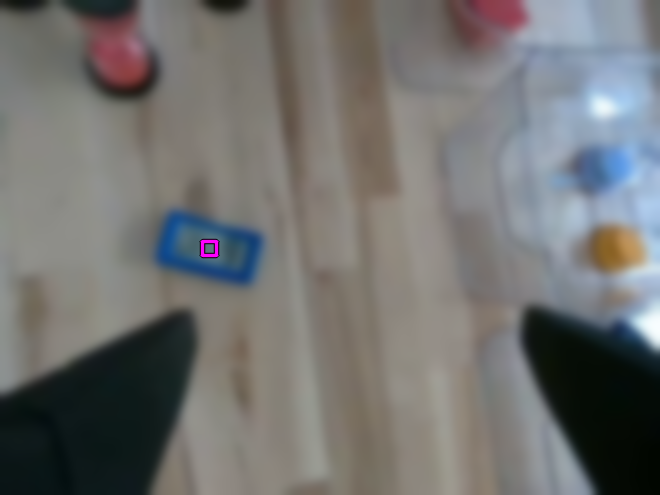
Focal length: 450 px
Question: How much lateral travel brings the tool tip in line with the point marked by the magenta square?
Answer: left 8.7 cm

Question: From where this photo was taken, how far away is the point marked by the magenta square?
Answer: 29.2 cm

